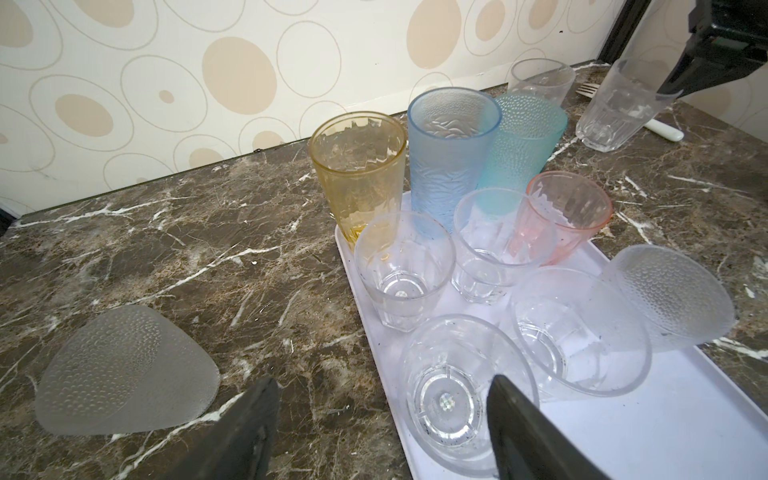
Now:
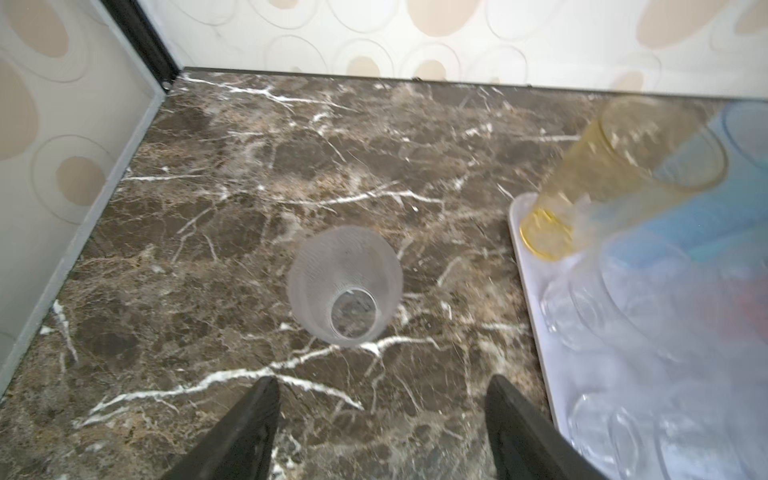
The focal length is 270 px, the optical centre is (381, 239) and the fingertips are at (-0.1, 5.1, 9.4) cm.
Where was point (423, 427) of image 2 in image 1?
[270, 476]
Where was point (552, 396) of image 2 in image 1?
[383, 385]
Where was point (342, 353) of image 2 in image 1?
[181, 437]
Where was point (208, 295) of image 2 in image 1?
[27, 439]
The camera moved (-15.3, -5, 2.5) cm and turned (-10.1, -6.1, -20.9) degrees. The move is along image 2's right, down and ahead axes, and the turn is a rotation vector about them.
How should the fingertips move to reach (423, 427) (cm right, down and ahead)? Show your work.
In image 1: (270, 476)
Lens distortion: small
Without the rotation = (270, 476) rotated by (10.1, 6.1, 20.9) degrees = (255, 355)
Parallax in x = 255 - 423 = -168 px
Pixels from centre = 255 - 381 = -126 px
Depth = (focal length × move right - pixels from centre × move ahead) / parallax = (270 × (-15.3) - (-126) × 2.5) / (-168) = (-4131 - (-315)) / (-168) = -3816 / (-168) = 22.7 cm
Right of the camera ≈ 3.6 cm
Down from the camera ≈ 14.8 cm
Offset = (right, down, depth) - fingertips = (3.6, 14.8, 22.7) - (-0.1, 5.1, 9.4) = (3.7, 9.7, 13.3) cm
Would closing now pinch that exact spot? no
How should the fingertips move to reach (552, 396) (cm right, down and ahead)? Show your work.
In image 1: (383, 385)
Lens distortion: small
Without the rotation = (383, 385) rotated by (10.1, 6.1, 20.9) degrees = (370, 326)
Parallax in x = 370 - 552 = -182 px
Pixels from centre = 370 - 381 = -11 px
Depth = (focal length × move right - pixels from centre × move ahead) / parallax = (270 × (-15.3) - (-11) × 2.5) / (-182) = (-4131 - (-27.5)) / (-182) = -4103.5 / (-182) = 22.5 cm
Right of the camera ≈ 14.3 cm
Down from the camera ≈ 12.2 cm
Offset = (right, down, depth) - fingertips = (14.3, 12.2, 22.5) - (-0.1, 5.1, 9.4) = (14.4, 7.1, 13.1) cm
Would closing now pinch that exact spot? no
